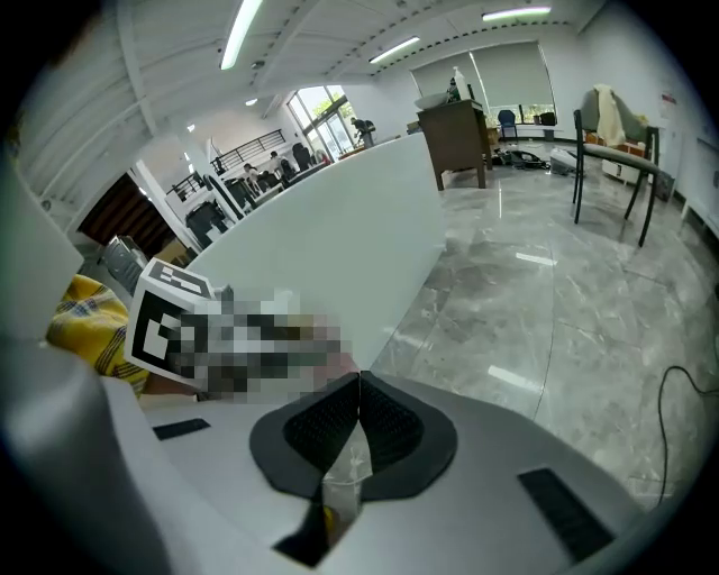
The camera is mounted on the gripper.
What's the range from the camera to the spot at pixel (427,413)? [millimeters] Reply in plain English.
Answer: The spot at pixel (427,413) sits 61 mm from the camera.
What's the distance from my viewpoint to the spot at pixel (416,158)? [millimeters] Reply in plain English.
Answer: From the lens, the spot at pixel (416,158) is about 513 mm away.
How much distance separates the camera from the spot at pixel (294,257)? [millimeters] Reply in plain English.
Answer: From the viewpoint of this photo, the spot at pixel (294,257) is 298 mm away.
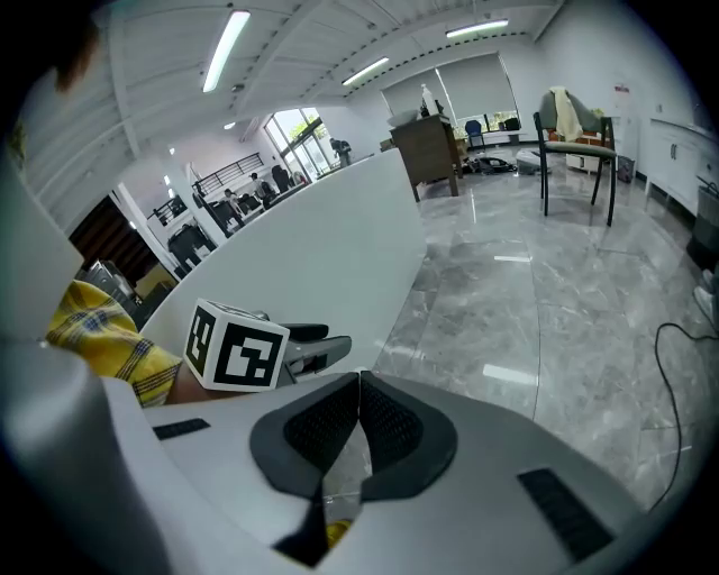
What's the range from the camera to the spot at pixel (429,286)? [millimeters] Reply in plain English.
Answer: The spot at pixel (429,286) sits 731 mm from the camera.
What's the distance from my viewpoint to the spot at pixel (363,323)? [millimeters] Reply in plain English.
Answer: From the lens, the spot at pixel (363,323) is about 511 mm away.
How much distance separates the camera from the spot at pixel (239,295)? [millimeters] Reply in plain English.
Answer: From the viewpoint of this photo, the spot at pixel (239,295) is 242 mm away.
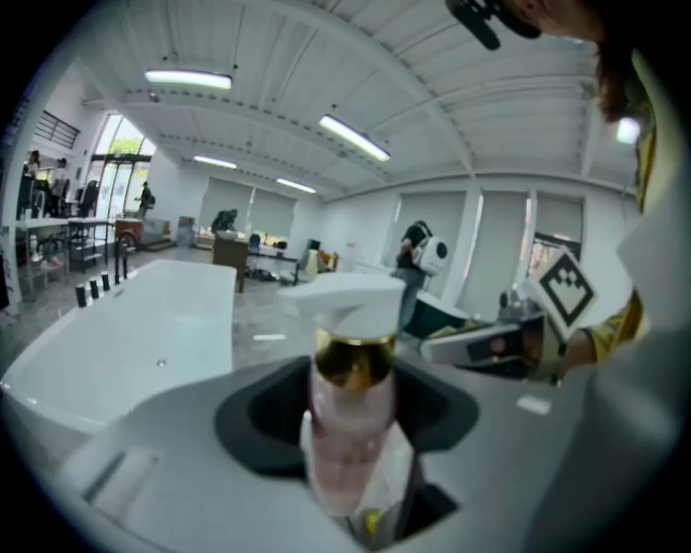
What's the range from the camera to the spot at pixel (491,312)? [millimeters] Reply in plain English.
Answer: The spot at pixel (491,312) sits 1954 mm from the camera.
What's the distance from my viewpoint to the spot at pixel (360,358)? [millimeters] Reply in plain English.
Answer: From the lens, the spot at pixel (360,358) is about 78 mm away.
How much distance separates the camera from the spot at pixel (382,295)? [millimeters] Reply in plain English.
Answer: From the viewpoint of this photo, the spot at pixel (382,295) is 75 mm away.
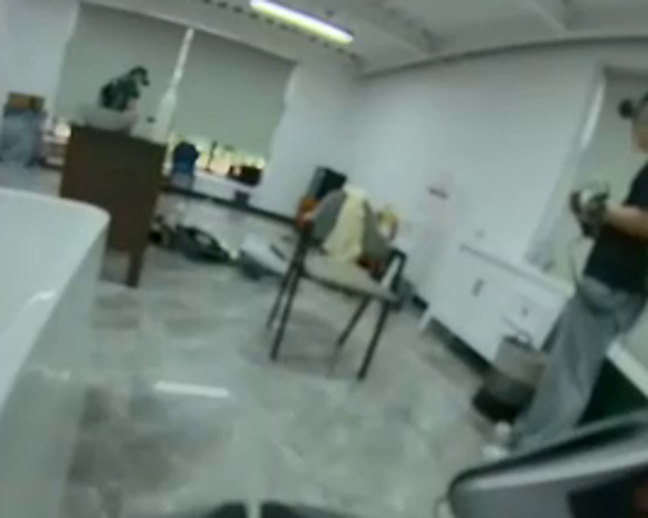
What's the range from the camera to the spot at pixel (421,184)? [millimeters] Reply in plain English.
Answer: The spot at pixel (421,184) sits 4168 mm from the camera.
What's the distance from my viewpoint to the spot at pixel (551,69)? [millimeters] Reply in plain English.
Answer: From the lens, the spot at pixel (551,69) is about 3015 mm away.
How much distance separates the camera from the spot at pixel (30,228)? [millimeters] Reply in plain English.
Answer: From the viewpoint of this photo, the spot at pixel (30,228) is 705 mm away.
